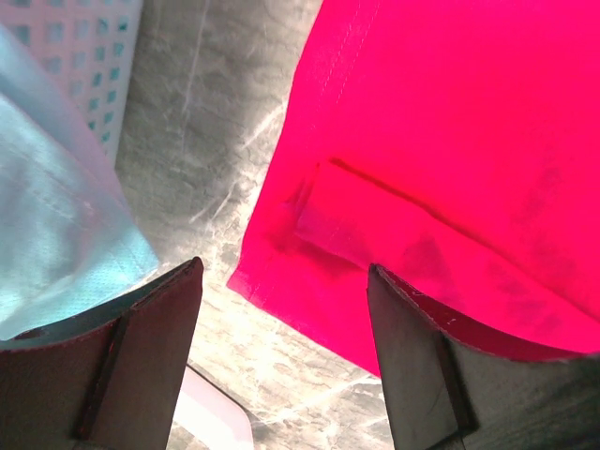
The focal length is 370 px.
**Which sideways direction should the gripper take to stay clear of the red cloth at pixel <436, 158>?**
left

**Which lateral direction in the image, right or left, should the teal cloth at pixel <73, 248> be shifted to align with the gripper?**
right

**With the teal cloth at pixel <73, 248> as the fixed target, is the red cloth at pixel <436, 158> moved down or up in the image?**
down

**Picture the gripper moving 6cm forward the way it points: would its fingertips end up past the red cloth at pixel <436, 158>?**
yes

